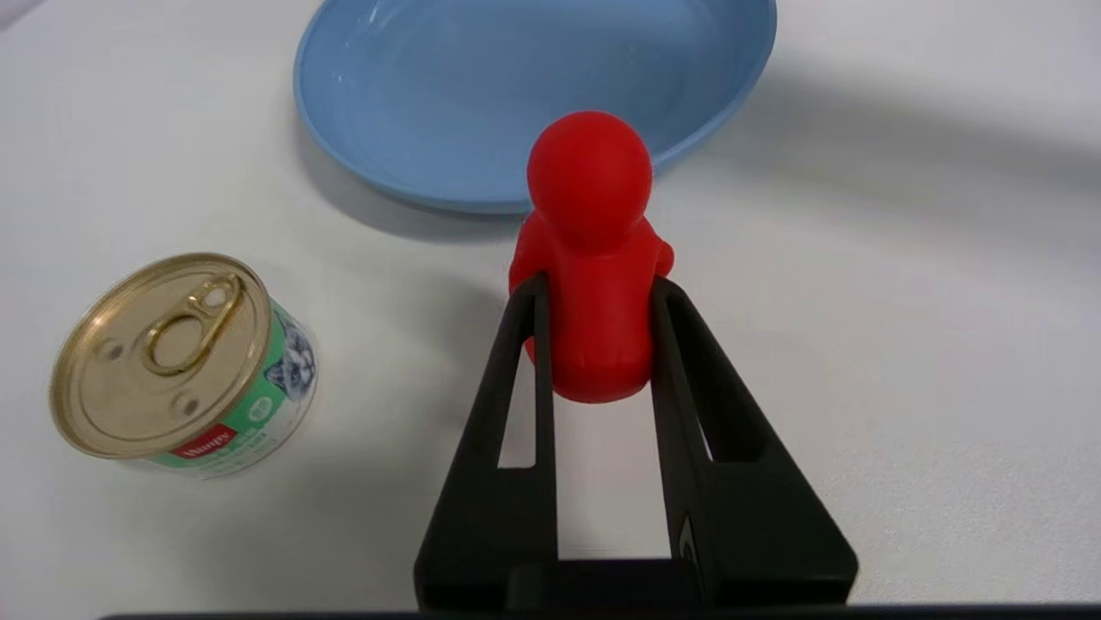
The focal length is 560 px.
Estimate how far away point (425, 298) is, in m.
0.20
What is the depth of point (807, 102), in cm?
22.2
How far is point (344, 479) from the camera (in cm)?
17.3
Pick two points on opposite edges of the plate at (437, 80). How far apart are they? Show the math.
Real size ≈ 16.6 cm
Edge pixels: (298, 106), (738, 106)
Apparent size = 738 − 298 = 440 px
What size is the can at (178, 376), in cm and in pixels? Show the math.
Real size ≈ 7.1 cm
Edge pixels: (105, 294), (255, 463)
Apparent size = √((255 − 105)² + (463 − 294)²) = 226 px
